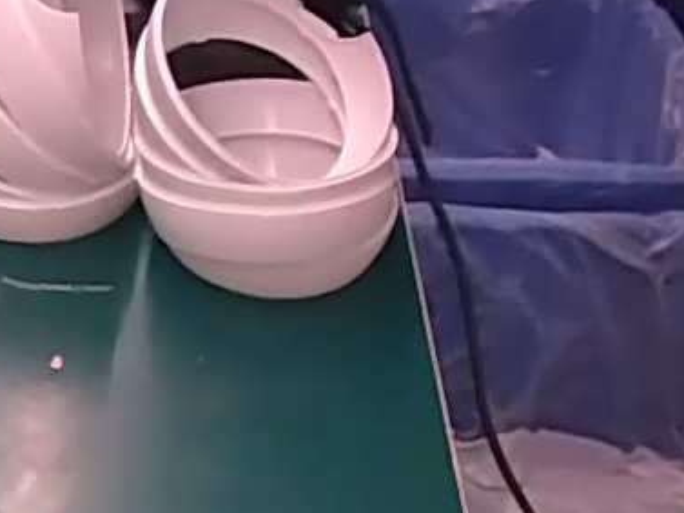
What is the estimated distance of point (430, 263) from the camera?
2.847 feet

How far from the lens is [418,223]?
863 millimetres

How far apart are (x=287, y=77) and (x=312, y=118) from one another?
25 mm

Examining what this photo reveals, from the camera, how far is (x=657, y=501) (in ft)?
3.380

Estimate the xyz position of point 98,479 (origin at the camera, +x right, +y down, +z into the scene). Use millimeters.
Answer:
(-93, 86, 416)

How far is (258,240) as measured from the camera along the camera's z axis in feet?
1.544

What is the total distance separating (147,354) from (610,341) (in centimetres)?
57.5

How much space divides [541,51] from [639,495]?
22.00 inches

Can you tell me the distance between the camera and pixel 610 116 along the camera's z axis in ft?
4.522

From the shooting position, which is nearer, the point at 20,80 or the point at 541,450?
the point at 20,80

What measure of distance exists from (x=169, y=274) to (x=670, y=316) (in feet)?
1.847

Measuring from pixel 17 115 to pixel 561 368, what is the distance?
62.5cm

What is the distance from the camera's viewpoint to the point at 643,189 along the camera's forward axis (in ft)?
3.138

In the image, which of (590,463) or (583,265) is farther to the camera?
(590,463)

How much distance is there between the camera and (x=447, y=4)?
1.311m

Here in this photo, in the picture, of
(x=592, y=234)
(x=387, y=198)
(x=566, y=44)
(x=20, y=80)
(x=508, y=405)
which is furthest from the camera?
(x=566, y=44)

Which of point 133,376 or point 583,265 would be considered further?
point 583,265

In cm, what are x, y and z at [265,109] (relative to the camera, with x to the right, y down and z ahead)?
(-3.9, -7.5, 56.2)

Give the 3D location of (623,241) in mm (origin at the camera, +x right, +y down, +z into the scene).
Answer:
(221, -11, 902)

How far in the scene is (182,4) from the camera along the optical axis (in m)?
0.507

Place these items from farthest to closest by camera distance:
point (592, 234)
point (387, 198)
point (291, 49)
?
1. point (592, 234)
2. point (291, 49)
3. point (387, 198)

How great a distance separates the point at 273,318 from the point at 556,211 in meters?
0.452

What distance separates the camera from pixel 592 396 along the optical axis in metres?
0.992
